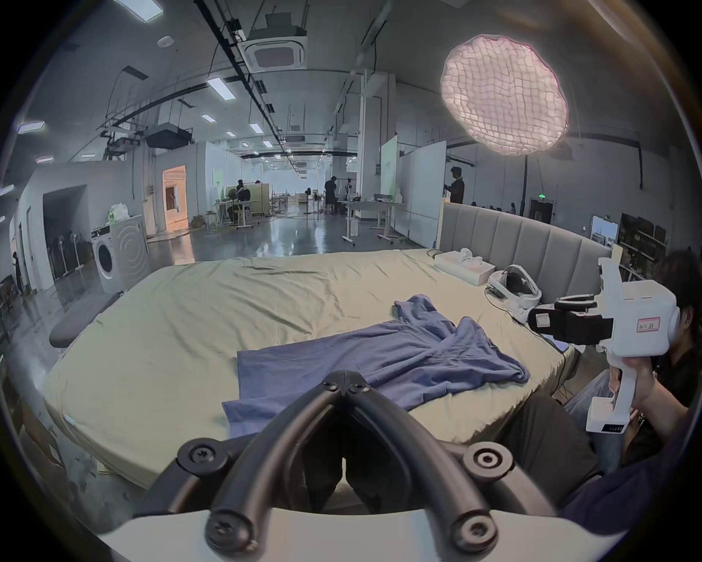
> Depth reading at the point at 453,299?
Looks like 74.3 cm.
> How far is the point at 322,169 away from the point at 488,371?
They're about 771.1 cm apart.
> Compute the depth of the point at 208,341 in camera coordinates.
The camera is 45.8 cm from the point at 208,341.
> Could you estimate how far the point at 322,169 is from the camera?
That's 669.9 cm.
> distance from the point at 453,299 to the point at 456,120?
approx 129.8 cm
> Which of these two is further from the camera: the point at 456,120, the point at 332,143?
The point at 332,143, I'd say.
